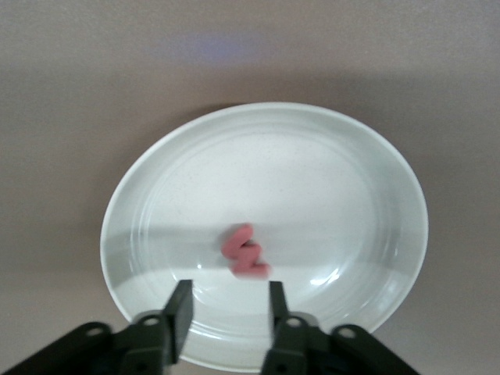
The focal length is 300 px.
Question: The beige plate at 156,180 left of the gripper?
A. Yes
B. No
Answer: A.

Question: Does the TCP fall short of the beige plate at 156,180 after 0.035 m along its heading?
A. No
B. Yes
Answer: A.

